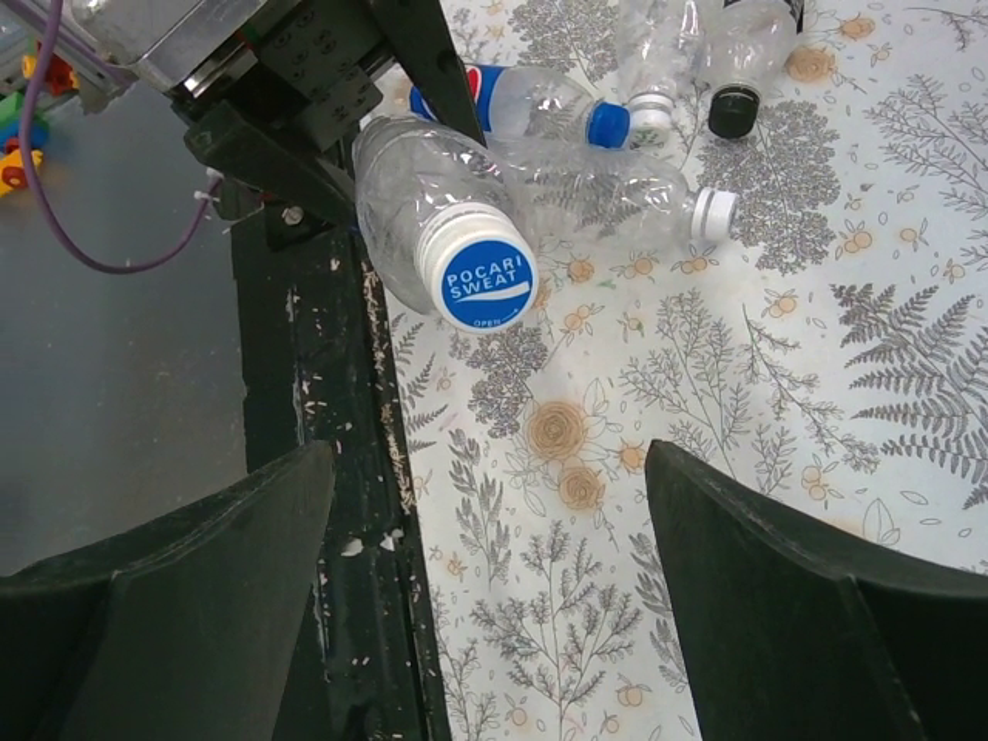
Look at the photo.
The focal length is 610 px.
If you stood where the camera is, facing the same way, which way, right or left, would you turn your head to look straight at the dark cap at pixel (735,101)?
Right.
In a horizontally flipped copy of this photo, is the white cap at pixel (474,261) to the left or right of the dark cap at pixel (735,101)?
Right.
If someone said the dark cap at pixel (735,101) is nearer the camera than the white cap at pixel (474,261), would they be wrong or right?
Wrong.
